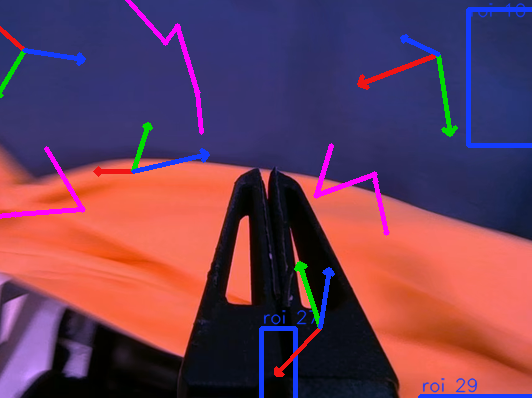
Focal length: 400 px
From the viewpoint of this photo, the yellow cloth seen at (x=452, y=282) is 19cm away.
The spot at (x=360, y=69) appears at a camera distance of 20cm.
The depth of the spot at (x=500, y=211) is 20cm.
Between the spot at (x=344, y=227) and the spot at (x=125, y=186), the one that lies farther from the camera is the spot at (x=125, y=186).
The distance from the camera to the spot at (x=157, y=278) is 22cm.
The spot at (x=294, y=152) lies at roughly 21cm from the camera.
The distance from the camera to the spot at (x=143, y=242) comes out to 21cm.
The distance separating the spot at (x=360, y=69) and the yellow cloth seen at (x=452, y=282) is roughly 11cm.
